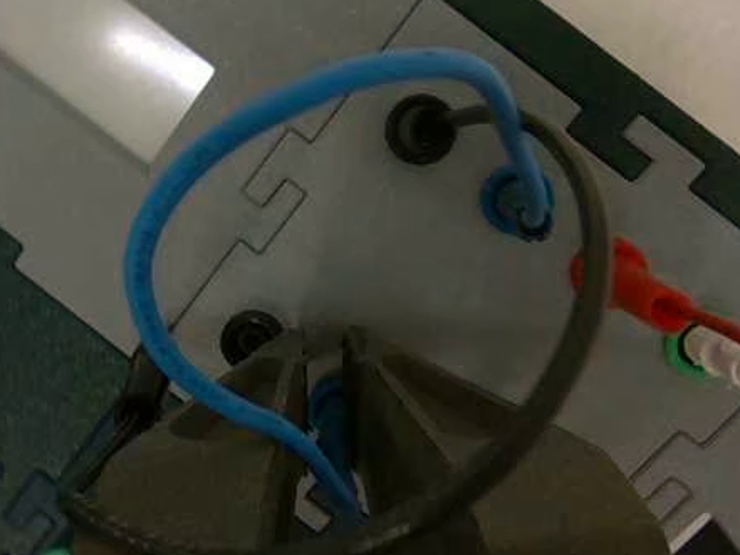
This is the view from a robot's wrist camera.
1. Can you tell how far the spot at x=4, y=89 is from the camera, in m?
0.142
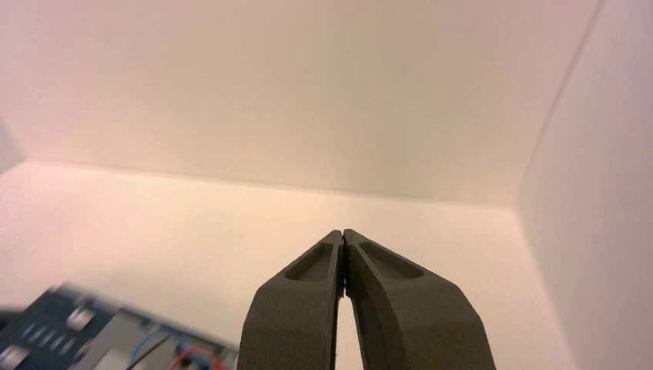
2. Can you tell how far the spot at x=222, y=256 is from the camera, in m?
0.563
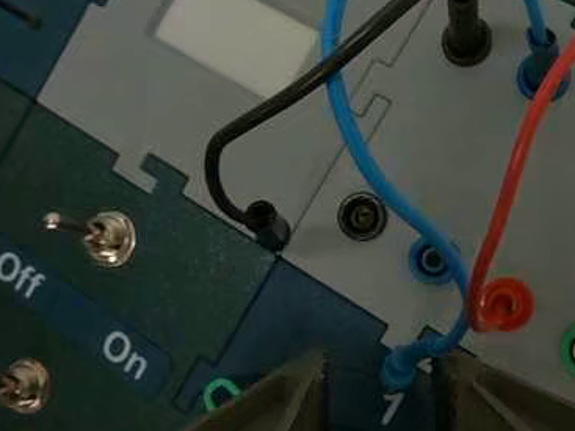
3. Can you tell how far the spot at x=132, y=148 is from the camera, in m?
0.213
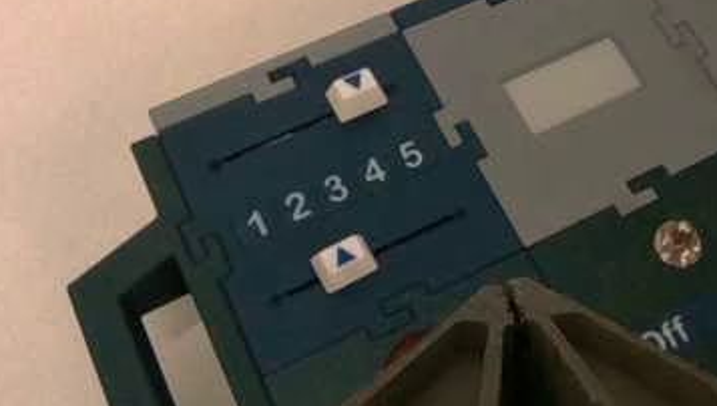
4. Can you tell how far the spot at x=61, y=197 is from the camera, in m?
0.417
